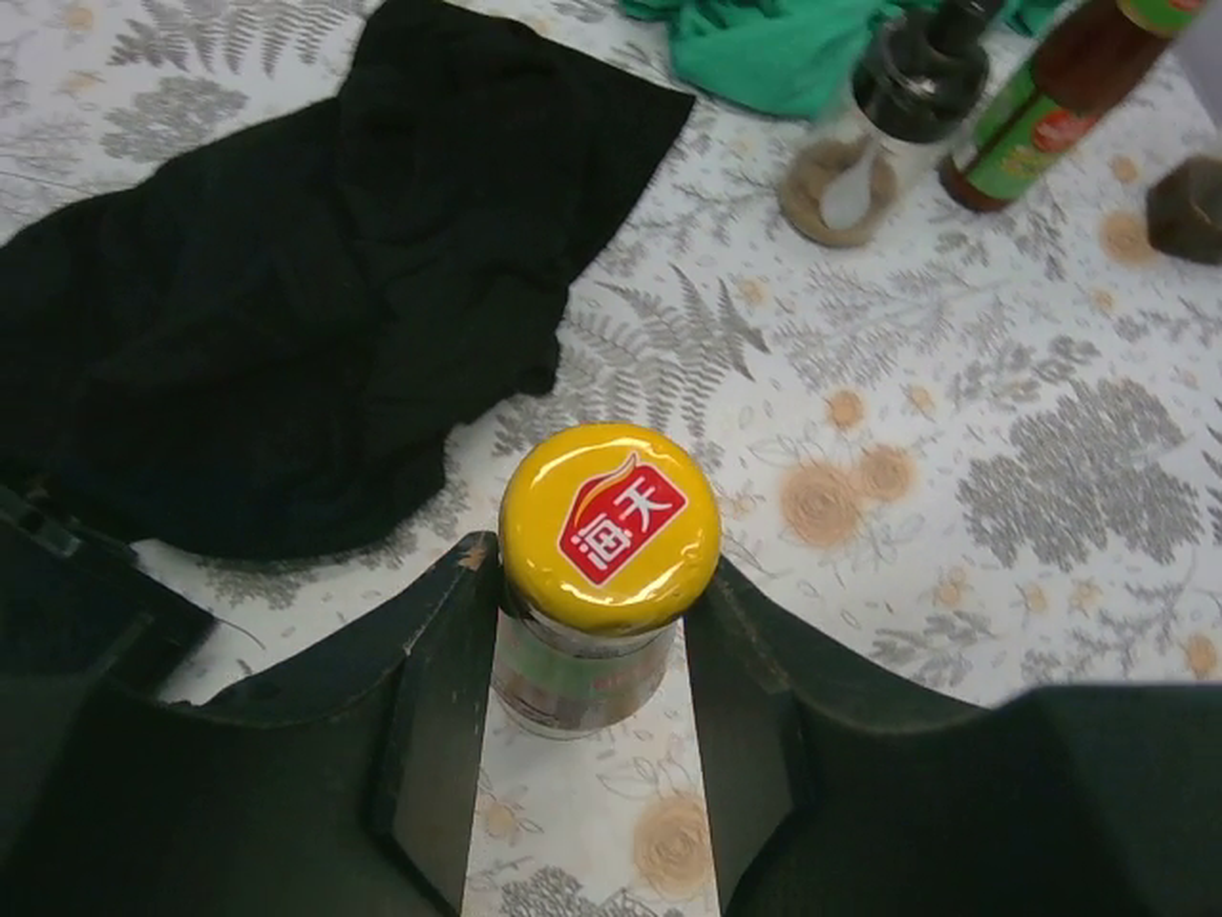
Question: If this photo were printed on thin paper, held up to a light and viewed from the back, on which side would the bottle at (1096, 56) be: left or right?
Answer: Left.

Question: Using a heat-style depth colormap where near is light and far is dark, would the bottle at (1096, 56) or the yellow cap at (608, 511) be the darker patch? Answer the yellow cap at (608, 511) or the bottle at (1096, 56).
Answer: The bottle.

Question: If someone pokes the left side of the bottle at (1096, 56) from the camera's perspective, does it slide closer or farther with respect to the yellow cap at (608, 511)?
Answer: Farther.

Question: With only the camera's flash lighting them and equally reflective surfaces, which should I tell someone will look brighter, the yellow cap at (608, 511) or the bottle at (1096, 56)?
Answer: The yellow cap.

